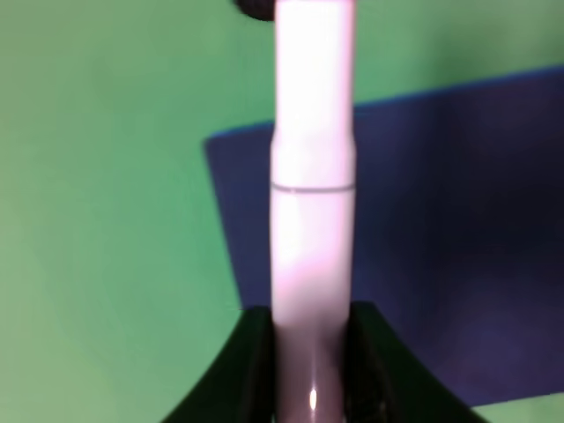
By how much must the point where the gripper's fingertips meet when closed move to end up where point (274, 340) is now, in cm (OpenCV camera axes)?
(-0.6, -0.6, -2.1)

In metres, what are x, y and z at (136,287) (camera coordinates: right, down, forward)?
(-0.072, 0.035, 0.256)

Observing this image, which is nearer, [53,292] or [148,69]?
[148,69]

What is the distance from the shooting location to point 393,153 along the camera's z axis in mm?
221

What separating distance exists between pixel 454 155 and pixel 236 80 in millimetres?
96

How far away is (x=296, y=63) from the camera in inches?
3.66

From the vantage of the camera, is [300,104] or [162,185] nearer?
[300,104]

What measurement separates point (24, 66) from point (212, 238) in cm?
10.8

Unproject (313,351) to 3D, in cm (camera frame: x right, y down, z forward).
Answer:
(0.5, 2.6, 10.1)

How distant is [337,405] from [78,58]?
196 mm

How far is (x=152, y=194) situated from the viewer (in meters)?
0.242

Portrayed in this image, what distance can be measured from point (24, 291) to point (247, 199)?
120 millimetres

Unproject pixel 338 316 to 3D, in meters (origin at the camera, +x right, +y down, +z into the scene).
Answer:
(0.010, 0.020, 0.103)

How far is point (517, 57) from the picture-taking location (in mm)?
220

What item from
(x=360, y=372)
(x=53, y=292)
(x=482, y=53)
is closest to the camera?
(x=360, y=372)

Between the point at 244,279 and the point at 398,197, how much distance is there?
7.7 cm

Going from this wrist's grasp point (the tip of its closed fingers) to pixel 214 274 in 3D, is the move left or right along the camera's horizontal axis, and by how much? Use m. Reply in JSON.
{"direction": "left", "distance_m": 0.038}

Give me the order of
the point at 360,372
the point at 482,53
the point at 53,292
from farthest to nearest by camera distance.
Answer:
1. the point at 53,292
2. the point at 482,53
3. the point at 360,372

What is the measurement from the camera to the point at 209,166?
0.739 ft

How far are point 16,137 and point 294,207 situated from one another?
0.186m

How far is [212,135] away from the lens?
0.769 feet

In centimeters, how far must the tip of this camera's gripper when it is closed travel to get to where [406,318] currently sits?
13.2

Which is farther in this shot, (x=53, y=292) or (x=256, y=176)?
(x=53, y=292)

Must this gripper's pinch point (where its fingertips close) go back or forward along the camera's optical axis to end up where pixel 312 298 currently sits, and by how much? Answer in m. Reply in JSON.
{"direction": "back", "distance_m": 0.023}

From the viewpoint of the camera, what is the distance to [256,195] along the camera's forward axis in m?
0.228

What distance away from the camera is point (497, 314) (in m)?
0.244

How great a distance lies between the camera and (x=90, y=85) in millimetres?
229
